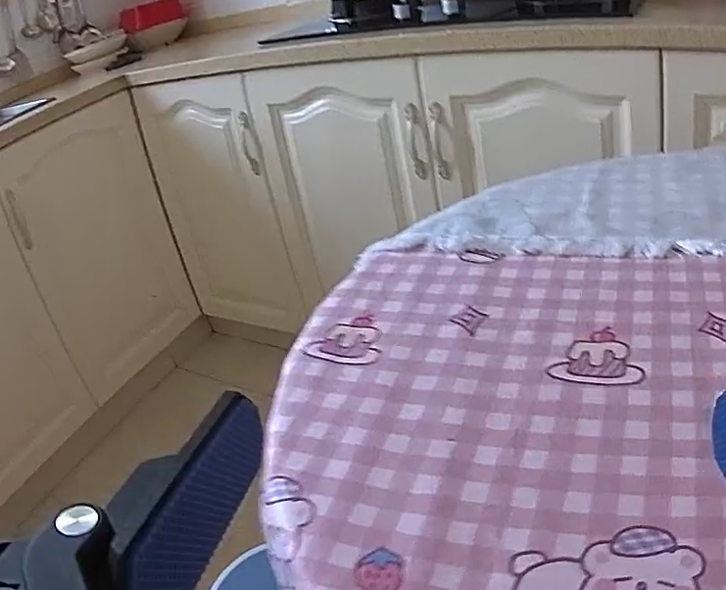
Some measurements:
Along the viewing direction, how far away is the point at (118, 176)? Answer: 139.4 cm
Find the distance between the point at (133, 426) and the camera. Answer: 148.2 cm
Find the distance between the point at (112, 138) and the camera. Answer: 135.9 cm
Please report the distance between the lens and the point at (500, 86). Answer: 90.9 cm
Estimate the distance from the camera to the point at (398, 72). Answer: 98.6 cm
